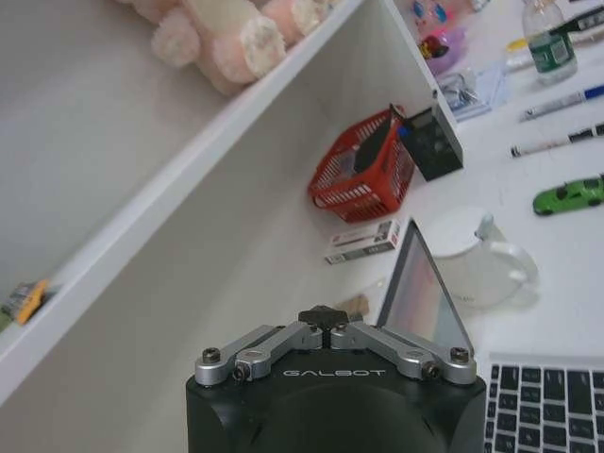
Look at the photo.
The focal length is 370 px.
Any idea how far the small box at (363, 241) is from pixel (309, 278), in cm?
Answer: Roughly 14 cm in a straight line.
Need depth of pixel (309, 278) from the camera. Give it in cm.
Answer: I'd say 73 cm.
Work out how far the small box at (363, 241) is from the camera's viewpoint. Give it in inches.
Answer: It's about 26 in away.
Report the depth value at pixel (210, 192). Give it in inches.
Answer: 24 in from the camera.
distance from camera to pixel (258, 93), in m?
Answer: Pixel (258, 93) sits about 0.39 m away.
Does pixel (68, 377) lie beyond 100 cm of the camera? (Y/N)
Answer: N.
